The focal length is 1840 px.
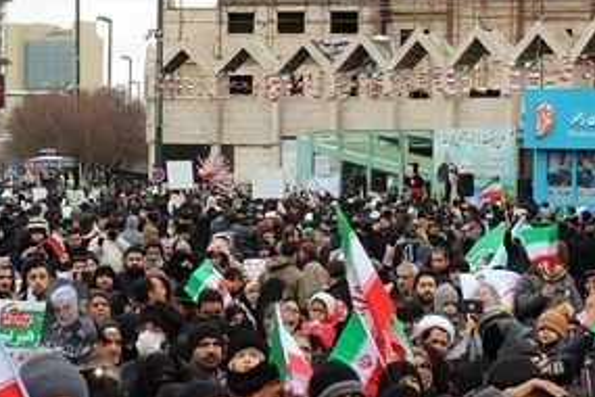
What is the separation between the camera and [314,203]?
34.9 metres

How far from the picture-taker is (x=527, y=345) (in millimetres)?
9034

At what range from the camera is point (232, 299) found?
13751 millimetres

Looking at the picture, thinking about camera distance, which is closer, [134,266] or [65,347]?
[65,347]

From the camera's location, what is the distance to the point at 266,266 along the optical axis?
16.0 metres

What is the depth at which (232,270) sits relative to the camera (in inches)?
630

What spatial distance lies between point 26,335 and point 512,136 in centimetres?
3480

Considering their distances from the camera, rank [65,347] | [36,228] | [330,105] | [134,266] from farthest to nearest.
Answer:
[330,105]
[36,228]
[134,266]
[65,347]

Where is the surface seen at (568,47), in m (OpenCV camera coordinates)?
(10.72, -6.00, 73.80)

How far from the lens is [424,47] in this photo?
230ft

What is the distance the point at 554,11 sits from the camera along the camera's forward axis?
262 feet

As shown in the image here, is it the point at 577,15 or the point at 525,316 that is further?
the point at 577,15

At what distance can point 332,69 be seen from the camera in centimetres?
7243

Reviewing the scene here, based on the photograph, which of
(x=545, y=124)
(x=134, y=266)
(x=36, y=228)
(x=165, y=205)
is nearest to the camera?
(x=134, y=266)

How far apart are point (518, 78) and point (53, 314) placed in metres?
54.6

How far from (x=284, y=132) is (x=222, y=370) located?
203 ft

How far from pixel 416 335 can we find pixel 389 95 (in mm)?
57629

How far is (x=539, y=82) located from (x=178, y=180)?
93.8 ft

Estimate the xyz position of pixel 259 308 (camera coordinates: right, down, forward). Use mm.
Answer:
(-282, 822, 13860)

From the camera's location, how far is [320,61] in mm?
74145

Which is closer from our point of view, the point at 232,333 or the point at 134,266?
the point at 232,333

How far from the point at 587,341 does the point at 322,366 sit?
263 centimetres

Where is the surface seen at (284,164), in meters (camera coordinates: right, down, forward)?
(-0.36, -1.00, 53.56)
